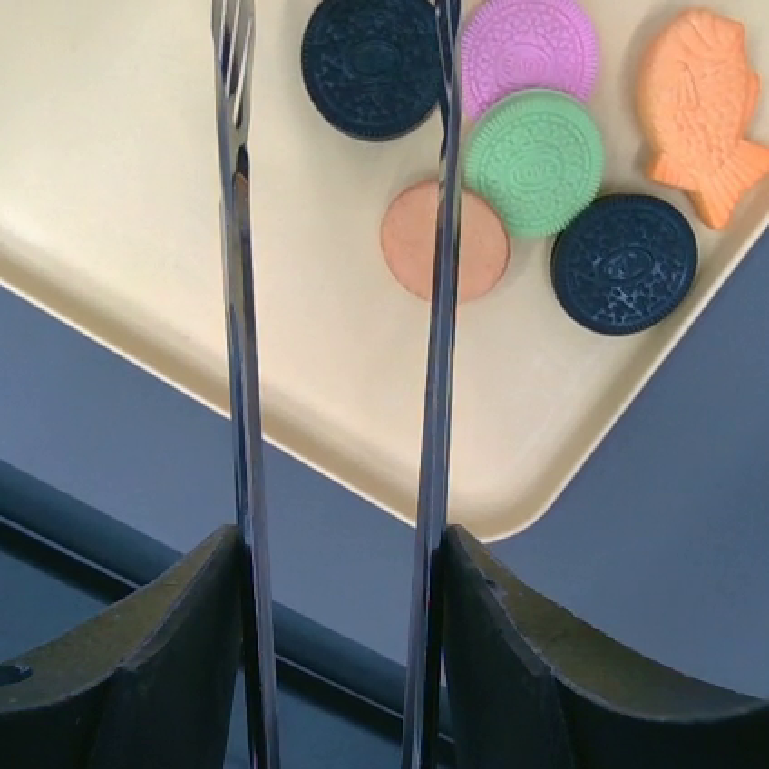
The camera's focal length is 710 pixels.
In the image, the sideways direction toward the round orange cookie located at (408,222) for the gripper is right.
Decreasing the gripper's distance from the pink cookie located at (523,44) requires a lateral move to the right.
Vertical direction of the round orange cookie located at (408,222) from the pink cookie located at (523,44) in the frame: down
